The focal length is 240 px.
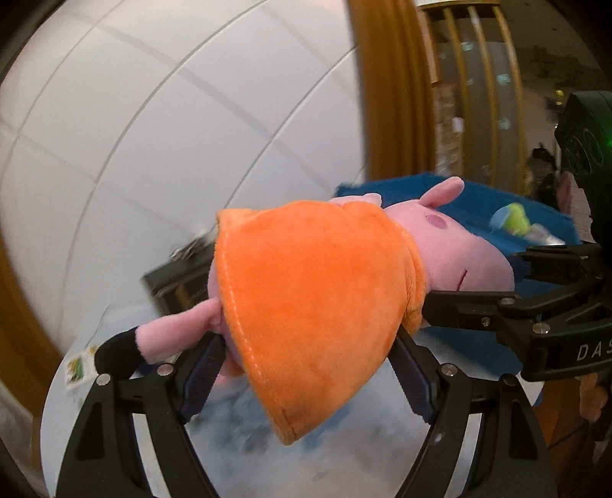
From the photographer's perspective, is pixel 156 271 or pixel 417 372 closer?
pixel 417 372

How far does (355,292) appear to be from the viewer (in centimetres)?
8.5

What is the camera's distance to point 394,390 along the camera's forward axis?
37.0 cm

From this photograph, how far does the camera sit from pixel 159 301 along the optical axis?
44.2cm

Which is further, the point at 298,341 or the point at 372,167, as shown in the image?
the point at 372,167

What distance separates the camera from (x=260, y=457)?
0.905 ft

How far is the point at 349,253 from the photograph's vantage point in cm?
9.1

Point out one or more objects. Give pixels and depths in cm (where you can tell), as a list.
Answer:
- orange dress [318,307]: 8.0 cm
- small printed tag [78,368]
- blue bin [474,215]
- white round table [325,464]

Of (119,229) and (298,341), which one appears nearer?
(298,341)

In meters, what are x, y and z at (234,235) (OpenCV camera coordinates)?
(-0.029, -0.009, 0.093)

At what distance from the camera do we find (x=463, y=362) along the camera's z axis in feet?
1.18

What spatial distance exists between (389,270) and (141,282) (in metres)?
0.77

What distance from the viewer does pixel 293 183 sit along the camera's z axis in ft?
2.70

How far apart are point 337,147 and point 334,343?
93.6 centimetres

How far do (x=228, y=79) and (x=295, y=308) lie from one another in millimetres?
785

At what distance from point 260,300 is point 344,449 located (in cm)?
36.5

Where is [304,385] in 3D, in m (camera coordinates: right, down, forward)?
(0.000, 0.043, 0.071)

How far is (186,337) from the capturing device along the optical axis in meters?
0.08
